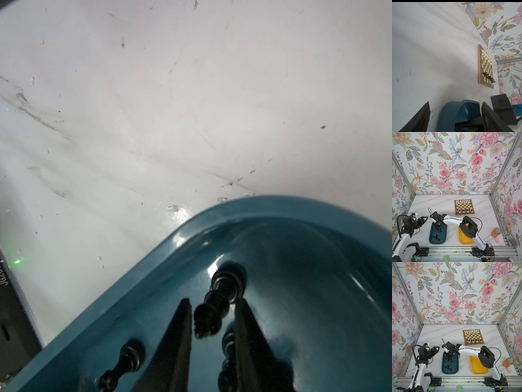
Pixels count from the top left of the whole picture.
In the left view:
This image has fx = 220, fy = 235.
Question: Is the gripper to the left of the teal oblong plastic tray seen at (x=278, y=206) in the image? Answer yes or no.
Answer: yes

